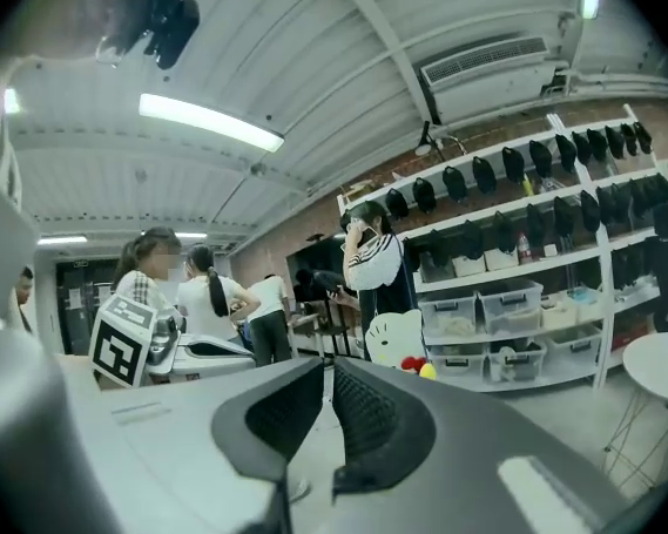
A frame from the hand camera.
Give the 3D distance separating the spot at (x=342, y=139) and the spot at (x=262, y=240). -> I get 2770mm.
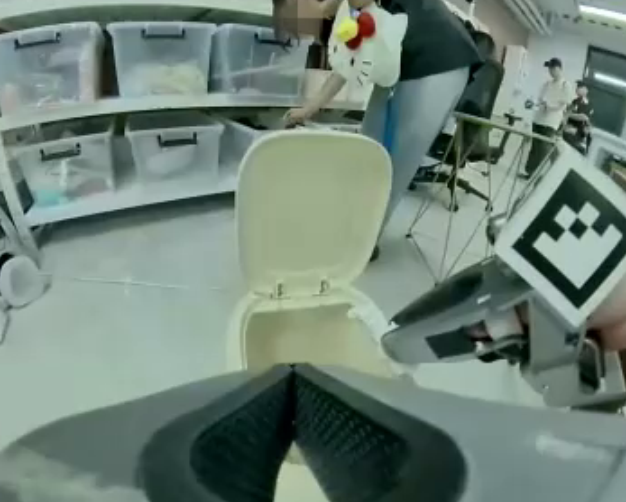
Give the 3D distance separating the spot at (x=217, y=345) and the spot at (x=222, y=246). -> I get 510mm.
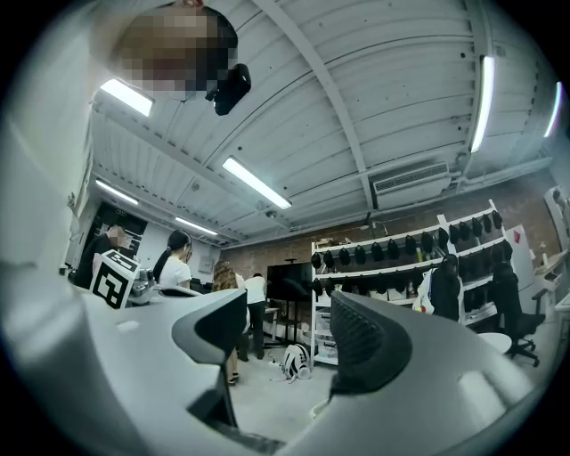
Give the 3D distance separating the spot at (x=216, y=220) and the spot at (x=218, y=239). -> I get 1455mm.
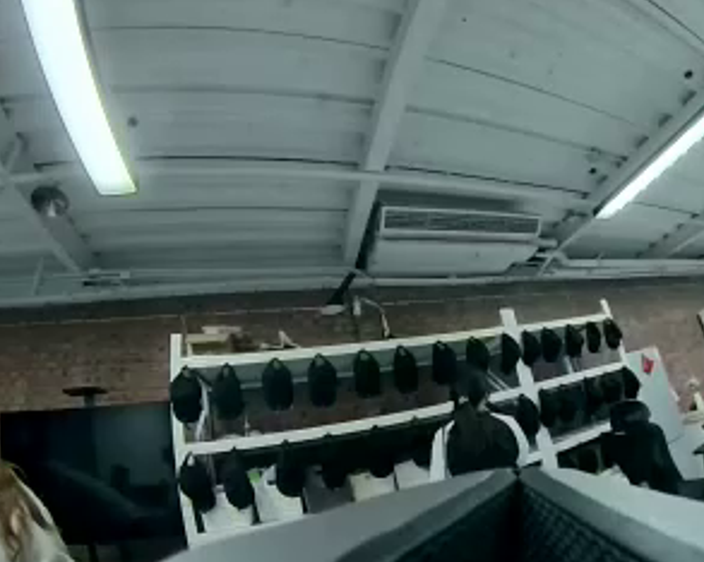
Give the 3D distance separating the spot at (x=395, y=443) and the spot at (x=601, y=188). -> I get 2422mm.
